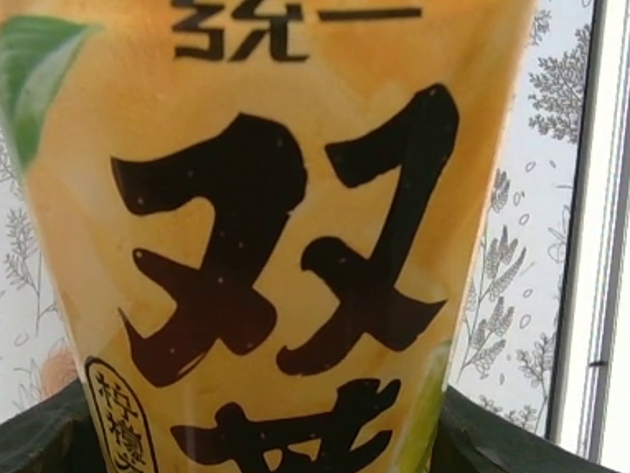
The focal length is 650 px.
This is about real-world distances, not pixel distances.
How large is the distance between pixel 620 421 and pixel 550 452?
24.5 cm

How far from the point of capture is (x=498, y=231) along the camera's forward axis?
0.317 metres

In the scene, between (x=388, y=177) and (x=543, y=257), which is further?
(x=543, y=257)

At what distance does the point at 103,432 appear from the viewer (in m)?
0.083

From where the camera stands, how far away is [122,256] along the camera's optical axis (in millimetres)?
59

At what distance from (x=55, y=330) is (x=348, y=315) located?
1.128 feet

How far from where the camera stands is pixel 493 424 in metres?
0.099

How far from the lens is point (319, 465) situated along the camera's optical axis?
2.89 inches

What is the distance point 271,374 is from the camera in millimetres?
64

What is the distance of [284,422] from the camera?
68 millimetres

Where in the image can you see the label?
(267, 264)

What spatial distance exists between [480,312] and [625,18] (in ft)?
0.488

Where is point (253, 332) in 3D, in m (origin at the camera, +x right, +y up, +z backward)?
(-0.006, -0.009, -0.061)

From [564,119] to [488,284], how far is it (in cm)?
8.4

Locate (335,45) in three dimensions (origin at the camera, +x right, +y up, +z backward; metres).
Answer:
(0.001, 0.014, -0.049)

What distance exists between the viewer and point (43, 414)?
0.307 ft

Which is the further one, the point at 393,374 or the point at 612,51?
the point at 612,51

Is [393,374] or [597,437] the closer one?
[393,374]
